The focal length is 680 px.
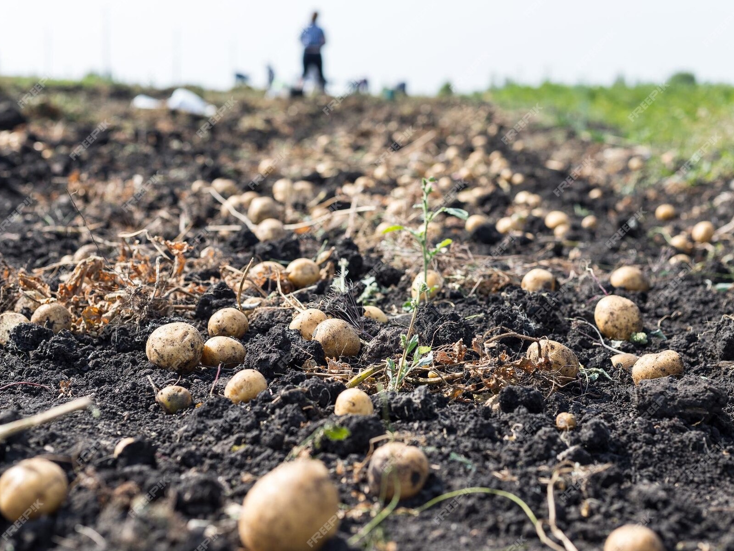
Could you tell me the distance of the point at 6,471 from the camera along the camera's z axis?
219 cm

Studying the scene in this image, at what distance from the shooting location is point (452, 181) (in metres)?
7.48

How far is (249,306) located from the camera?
391 cm

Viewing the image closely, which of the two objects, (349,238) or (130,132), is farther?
(130,132)

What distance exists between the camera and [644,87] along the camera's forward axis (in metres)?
21.9

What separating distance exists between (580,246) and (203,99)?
11888mm

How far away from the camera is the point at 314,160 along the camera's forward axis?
8693mm

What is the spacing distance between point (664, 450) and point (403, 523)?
3.99 ft

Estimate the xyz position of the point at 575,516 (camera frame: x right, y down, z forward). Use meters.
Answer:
(0.72, 0.83, 2.32)

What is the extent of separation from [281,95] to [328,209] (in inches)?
421

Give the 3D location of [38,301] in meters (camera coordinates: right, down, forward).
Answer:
(-1.85, 0.15, 3.84)

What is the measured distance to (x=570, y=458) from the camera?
259 cm

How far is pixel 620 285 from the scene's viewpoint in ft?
15.3

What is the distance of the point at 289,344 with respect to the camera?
3.29 meters

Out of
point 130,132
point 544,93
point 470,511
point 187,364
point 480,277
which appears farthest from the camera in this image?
point 544,93

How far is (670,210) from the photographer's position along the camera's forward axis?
6854 mm

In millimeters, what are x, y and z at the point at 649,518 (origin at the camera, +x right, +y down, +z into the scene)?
(963, 828, 2305)

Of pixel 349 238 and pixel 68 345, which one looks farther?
pixel 349 238

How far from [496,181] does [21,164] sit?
5460mm

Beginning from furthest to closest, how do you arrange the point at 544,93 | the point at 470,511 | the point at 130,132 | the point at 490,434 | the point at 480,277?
the point at 544,93
the point at 130,132
the point at 480,277
the point at 490,434
the point at 470,511

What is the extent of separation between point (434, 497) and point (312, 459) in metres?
0.48

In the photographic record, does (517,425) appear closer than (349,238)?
Yes

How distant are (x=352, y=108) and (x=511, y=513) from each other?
508 inches
